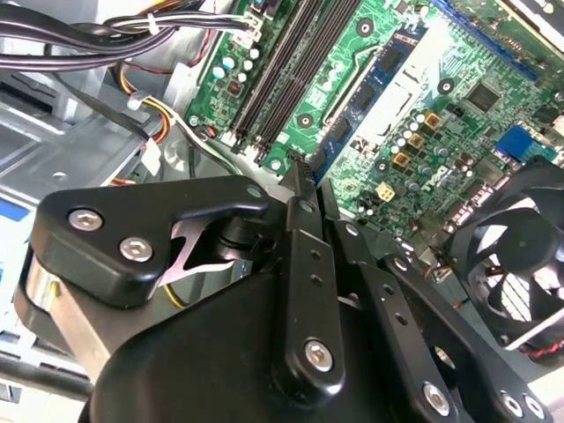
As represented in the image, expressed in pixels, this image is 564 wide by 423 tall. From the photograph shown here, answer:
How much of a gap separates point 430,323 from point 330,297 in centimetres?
4.4

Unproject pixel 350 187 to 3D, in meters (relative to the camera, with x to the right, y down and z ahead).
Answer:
(0.059, -0.018, 0.297)

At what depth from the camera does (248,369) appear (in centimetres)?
6.4

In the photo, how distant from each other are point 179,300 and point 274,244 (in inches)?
7.06

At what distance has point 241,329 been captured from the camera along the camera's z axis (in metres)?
0.072

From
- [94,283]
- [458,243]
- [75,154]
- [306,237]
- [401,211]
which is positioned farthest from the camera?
[401,211]

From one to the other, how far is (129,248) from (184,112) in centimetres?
21.6

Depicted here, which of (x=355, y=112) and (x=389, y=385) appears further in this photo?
(x=355, y=112)

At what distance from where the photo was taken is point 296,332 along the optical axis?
0.068m

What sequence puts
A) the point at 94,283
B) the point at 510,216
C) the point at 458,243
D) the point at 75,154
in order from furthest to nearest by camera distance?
the point at 458,243
the point at 510,216
the point at 75,154
the point at 94,283

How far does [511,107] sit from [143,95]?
27.0 centimetres

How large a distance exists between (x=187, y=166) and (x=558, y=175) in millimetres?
263

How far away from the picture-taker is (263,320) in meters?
0.077

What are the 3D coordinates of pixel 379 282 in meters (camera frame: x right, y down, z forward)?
(0.028, 0.021, 0.098)

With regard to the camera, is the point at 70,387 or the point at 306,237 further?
the point at 70,387

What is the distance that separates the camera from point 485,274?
231 millimetres

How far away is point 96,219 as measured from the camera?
0.248 feet

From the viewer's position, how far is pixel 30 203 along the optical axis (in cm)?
13.9

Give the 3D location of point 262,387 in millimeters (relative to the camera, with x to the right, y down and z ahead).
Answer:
(-3, 32, 62)

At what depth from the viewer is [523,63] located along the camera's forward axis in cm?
22.4

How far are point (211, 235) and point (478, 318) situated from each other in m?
0.214

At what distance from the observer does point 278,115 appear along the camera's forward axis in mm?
261

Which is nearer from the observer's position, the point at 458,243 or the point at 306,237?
the point at 306,237
